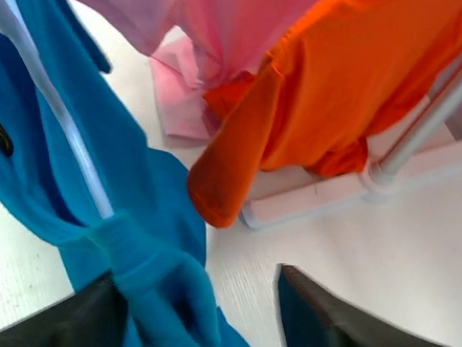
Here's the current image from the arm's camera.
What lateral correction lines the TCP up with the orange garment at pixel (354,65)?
11.0 centimeters to the right
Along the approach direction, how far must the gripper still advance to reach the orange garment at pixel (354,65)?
19.8 centimeters
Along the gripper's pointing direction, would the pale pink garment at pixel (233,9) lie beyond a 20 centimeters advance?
yes
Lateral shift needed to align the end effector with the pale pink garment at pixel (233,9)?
2.9 centimeters to the right
